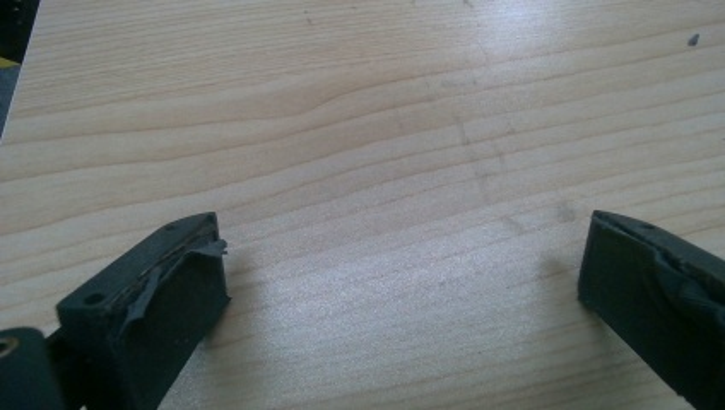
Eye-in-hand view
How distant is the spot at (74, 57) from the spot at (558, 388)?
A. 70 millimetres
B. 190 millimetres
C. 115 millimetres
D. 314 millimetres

B. 190 millimetres

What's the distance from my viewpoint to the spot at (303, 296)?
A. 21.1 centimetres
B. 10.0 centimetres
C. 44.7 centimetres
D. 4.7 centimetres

B. 10.0 centimetres

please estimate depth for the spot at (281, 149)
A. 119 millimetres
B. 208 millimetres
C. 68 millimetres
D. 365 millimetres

A. 119 millimetres

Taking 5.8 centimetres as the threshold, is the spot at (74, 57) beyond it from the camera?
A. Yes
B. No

A. Yes

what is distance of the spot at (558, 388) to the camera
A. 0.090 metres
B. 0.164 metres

A. 0.090 metres

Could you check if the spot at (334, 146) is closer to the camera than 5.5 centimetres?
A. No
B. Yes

A. No

